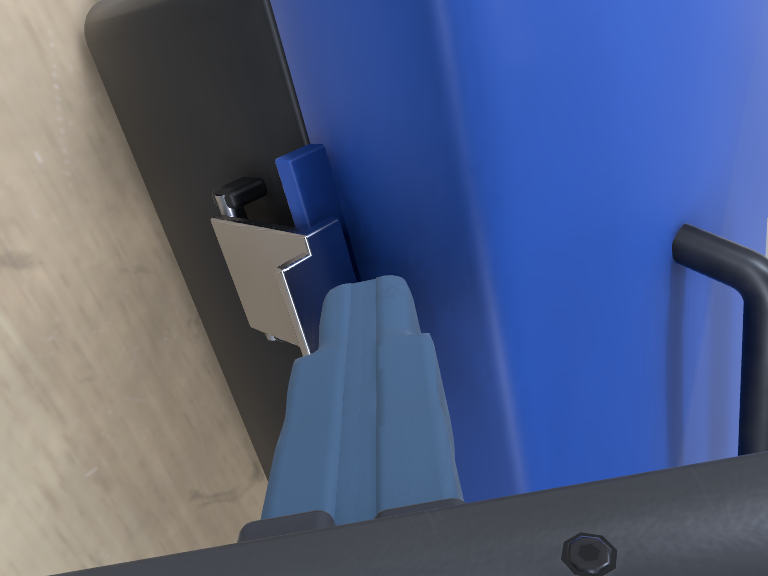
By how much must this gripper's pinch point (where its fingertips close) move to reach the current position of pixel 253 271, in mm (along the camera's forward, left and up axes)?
(34, 36, 12)

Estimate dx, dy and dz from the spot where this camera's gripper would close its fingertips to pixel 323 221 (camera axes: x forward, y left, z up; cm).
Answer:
(1.2, 1.3, 2.4)

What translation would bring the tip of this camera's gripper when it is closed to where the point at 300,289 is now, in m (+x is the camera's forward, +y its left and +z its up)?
(0.007, 0.019, 0.006)

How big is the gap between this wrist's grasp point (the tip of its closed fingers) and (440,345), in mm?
26

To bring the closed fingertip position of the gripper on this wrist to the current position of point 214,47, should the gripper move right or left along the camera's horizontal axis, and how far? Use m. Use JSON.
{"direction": "left", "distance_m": 0.045}

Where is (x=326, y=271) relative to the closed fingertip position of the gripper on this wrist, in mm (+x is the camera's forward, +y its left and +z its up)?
(12, 13, 11)

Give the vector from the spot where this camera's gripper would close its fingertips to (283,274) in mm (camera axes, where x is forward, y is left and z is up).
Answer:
(3, 22, 10)

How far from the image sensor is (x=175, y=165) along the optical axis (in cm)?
23.0

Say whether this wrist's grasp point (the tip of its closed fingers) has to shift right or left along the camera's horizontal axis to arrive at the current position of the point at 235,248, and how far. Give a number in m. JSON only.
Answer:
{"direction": "left", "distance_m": 0.042}

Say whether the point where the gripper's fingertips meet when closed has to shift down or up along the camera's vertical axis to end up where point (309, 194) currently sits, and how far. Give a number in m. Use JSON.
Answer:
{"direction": "up", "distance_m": 0.031}

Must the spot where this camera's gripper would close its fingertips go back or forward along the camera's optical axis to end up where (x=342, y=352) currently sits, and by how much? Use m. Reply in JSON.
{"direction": "back", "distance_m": 0.033}

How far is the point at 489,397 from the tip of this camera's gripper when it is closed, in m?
0.040

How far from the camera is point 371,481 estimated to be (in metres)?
0.089

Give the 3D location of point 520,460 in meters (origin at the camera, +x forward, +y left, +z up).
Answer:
(0.172, -0.037, -0.047)

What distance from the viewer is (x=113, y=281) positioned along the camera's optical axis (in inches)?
10.32

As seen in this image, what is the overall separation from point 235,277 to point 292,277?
0.154 feet

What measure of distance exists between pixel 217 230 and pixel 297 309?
4.8 cm

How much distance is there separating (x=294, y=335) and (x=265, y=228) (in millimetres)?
36

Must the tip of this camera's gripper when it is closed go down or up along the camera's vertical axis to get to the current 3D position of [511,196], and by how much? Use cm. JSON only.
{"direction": "up", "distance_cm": 2.8}

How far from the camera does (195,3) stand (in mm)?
174
